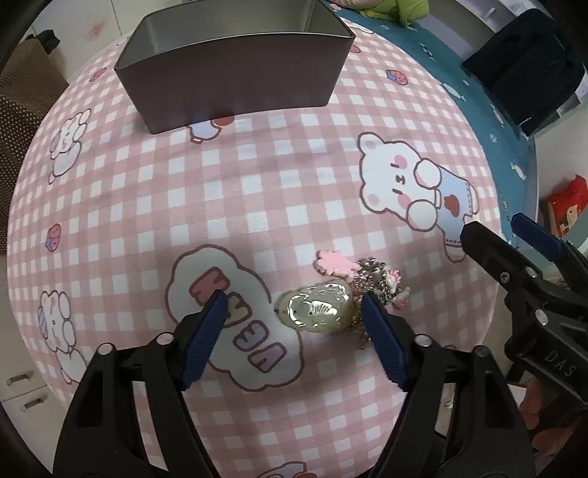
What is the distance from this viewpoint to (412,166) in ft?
0.516

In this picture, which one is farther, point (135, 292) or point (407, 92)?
point (407, 92)

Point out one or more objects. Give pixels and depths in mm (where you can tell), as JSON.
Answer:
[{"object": "silver chain", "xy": [371, 275]}, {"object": "pale glossy charm", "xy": [316, 309], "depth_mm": 122}, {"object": "table", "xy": [257, 191], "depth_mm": 134}, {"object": "open grey tin", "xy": [235, 70], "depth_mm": 102}]

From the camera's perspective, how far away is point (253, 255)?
12.6cm

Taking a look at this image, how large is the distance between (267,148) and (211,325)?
0.111m

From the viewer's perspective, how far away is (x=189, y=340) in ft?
0.235

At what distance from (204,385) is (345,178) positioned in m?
0.160

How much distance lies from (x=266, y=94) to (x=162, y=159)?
0.083 metres

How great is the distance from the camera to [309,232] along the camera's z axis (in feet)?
0.439

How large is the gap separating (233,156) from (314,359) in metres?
0.135

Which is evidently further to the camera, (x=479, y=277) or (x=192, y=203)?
(x=479, y=277)

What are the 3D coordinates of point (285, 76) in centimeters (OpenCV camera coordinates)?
(-0.6, -10.1, 11.7)

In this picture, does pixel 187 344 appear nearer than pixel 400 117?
Yes

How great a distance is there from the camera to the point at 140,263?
0.114 meters

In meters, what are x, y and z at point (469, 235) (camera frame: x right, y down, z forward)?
(0.091, -0.001, 0.092)

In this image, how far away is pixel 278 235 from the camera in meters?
0.131

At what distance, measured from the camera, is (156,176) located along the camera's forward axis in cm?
12.6

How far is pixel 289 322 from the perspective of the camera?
120 mm
